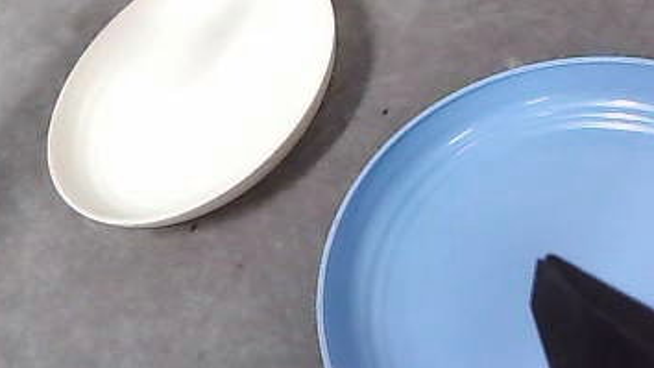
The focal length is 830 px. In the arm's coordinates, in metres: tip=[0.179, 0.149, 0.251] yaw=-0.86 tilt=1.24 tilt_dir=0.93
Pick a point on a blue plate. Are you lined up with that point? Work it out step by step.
Blue plate: at (619, 198)
Going straight down, the gripper lands: below the picture
Error right in the picture ≈ 0.049 m
Error up in the picture ≈ 0.146 m
Picture right, in the arm's axes = (cos(yaw), sin(yaw)) = (cos(-0.86), sin(-0.86)) = (0.652, -0.758)
Picture up, in the arm's axes = (-sin(yaw), cos(yaw)) = (0.758, 0.652)
Move = error right * picture right + error up * picture up = 0.049 * (0.652, -0.758) + 0.146 * (0.758, 0.652) = (0.143, 0.058) m
Goal = tip + move = (0.179, 0.149) + (0.143, 0.058) = (0.322, 0.207) m
Distance to move = sqrt(0.143^2 + 0.058^2) = 0.154 m
Lined up (within 0.02 m)? 0.154 >= 0.02, so no
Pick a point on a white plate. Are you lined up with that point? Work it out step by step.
White plate: at (194, 87)
Going straight down, the gripper lands: below the picture
Error right in the picture ≈ -0.153 m
Error up in the picture ≈ 0.305 m
Picture right, in the arm's axes = (cos(yaw), sin(yaw)) = (cos(-0.86), sin(-0.86)) = (0.652, -0.758)
Picture up, in the arm's axes = (-sin(yaw), cos(yaw)) = (0.758, 0.652)
Move = error right * picture right + error up * picture up = -0.153 * (0.652, -0.758) + 0.305 * (0.758, 0.652) = (0.131, 0.315) m
Goal = tip + move = (0.179, 0.149) + (0.131, 0.315) = (0.310, 0.464) m
Distance to move = sqrt(0.131^2 + 0.315^2) = 0.341 m
Lined up (within 0.02 m)? 0.341 >= 0.02, so no
